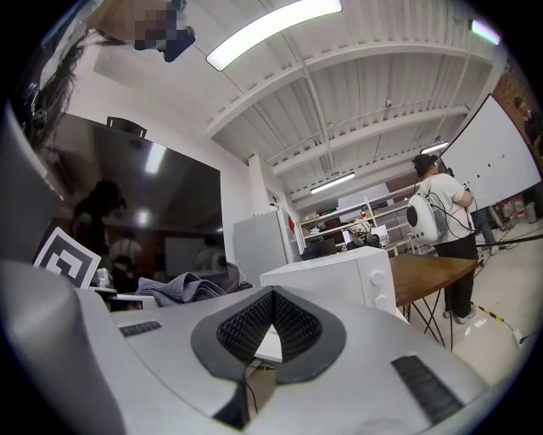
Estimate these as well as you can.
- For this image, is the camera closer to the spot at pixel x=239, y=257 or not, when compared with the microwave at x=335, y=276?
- no
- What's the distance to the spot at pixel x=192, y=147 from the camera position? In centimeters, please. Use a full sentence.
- The range from the camera to the spot at pixel x=192, y=147 is 119.5 cm.
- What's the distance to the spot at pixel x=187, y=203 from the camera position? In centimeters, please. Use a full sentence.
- The estimated depth of the spot at pixel x=187, y=203 from the camera is 59.1 cm.
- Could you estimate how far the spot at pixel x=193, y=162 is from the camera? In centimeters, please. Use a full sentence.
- In camera coordinates, the spot at pixel x=193, y=162 has a depth of 66.5 cm.
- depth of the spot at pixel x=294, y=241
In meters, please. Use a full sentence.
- Along the camera's viewing axis, the spot at pixel x=294, y=241 is 1.347 m out.
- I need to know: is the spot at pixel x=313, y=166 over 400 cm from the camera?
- no
